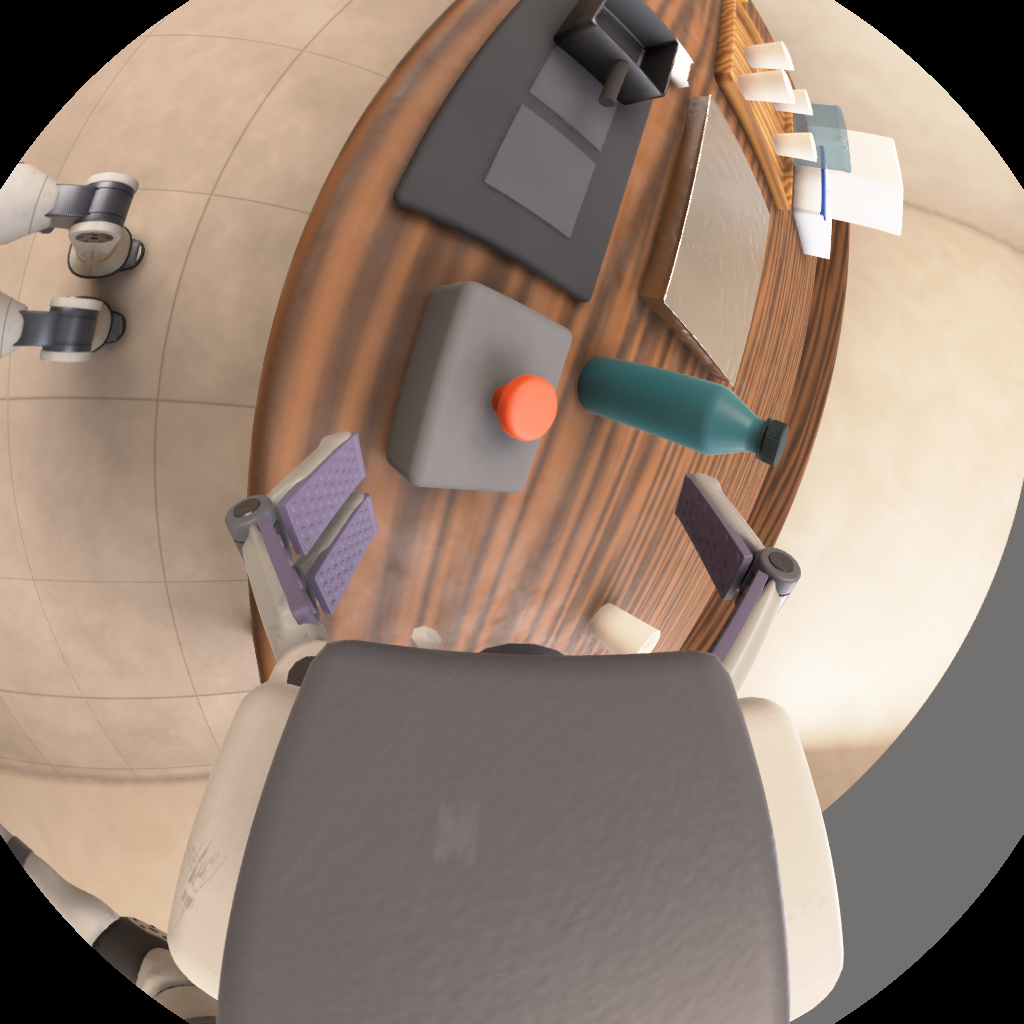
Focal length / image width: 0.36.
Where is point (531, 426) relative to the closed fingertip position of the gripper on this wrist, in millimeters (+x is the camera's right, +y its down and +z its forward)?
(6, -36, 58)

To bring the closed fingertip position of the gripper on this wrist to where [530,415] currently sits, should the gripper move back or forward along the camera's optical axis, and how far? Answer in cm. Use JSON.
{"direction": "forward", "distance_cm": 5.4}

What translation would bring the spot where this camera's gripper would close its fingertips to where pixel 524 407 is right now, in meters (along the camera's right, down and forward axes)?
(0.002, -0.044, 0.049)

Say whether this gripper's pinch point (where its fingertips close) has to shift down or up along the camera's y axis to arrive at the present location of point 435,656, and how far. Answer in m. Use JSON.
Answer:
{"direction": "down", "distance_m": 0.019}

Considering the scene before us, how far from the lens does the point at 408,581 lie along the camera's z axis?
0.285 m

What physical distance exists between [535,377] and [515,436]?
3.3 cm

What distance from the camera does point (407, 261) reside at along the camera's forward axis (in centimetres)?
17.6

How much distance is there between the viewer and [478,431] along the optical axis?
0.675 ft

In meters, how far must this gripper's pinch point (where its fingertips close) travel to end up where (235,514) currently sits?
0.095

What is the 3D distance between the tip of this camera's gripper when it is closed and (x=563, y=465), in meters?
0.220

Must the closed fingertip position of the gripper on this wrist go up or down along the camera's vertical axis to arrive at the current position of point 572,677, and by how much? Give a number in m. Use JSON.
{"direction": "down", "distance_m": 0.020}

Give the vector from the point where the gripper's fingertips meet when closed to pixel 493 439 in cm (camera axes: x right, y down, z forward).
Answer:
(-1.6, -3.4, 8.3)

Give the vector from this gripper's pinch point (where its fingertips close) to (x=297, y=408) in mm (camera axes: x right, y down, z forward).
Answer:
(-127, -50, 45)

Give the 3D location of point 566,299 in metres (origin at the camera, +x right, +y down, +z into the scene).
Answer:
(0.044, -0.173, 0.260)

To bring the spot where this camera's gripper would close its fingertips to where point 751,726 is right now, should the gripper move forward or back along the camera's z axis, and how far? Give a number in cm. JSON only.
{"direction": "back", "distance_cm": 9.8}

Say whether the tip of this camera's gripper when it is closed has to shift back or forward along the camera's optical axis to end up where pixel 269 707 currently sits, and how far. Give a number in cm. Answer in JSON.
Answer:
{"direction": "back", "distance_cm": 9.7}

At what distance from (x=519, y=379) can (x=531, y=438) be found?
0.033 meters

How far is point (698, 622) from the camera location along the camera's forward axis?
171.4cm

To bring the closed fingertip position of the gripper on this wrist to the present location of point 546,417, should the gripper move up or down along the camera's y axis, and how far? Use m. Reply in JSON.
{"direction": "up", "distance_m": 0.042}

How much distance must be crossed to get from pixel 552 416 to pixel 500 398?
1.29 inches
